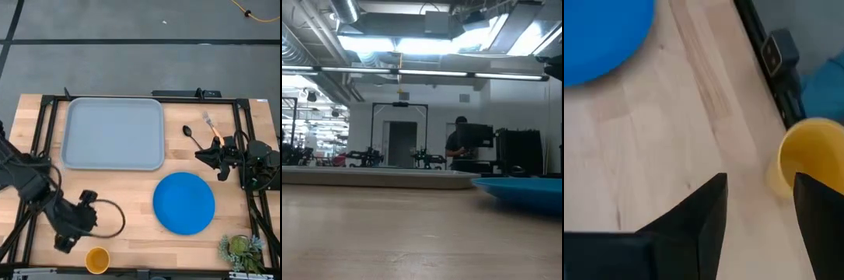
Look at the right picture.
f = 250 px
Cam-frame fingertip up/down to face the black frame rail at (776,70)	Up.
the cup at (820,159) distance from lens	30.1 centimetres.
the cup at (820,159) offset from gripper (L/R)	9.0 centimetres to the right.
lateral move to align with the black frame rail at (776,70)	4.3 centimetres to the right.
fingertip plane to the black frame rail at (776,70)	25.1 centimetres.
